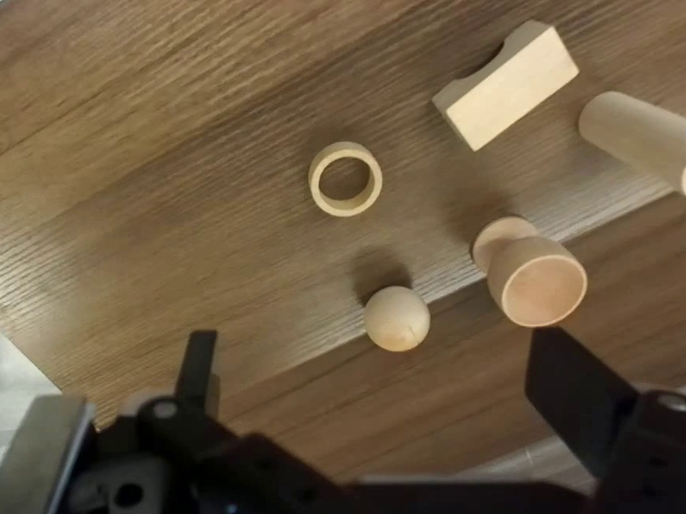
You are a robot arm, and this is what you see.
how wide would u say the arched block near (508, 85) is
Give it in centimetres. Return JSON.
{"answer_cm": 3.3}

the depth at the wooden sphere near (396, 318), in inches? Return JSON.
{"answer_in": 13.9}

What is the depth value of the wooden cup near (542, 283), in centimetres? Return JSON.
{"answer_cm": 32.7}

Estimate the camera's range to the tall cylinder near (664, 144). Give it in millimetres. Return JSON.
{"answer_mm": 263}

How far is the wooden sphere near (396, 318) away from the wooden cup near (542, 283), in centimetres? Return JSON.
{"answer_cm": 8.4}

